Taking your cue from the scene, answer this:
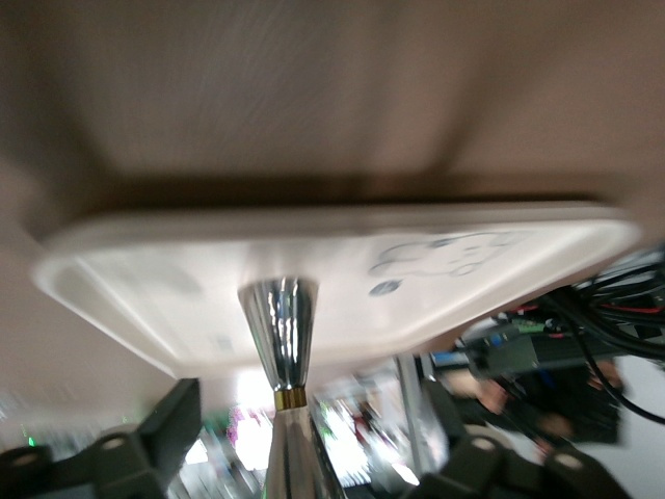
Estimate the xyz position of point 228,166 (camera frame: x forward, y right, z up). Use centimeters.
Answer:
(11.0, -2.9, 2.4)

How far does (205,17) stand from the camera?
7.0 centimetres

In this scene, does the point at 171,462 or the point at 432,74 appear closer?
the point at 432,74

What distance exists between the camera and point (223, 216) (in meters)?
0.127

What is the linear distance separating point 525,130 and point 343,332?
0.847 ft

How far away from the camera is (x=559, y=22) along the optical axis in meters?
0.082

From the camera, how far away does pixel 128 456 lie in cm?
10.1

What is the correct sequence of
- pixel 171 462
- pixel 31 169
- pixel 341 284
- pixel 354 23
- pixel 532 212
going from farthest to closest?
pixel 341 284 → pixel 532 212 → pixel 171 462 → pixel 31 169 → pixel 354 23

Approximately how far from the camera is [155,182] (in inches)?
4.38

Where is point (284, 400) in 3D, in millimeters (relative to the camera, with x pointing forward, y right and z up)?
(196, -25, -71)

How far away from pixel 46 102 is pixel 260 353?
15.5 cm

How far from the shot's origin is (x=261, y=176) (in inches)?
4.58

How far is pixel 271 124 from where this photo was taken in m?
0.097

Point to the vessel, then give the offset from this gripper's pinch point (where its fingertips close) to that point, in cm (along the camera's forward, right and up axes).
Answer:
[278,333], offset (3.2, -1.7, 2.4)

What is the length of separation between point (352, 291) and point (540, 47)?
0.550 feet

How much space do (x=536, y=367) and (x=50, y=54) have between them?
50.9 cm

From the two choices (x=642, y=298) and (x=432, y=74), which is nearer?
(x=432, y=74)

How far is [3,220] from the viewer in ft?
0.384
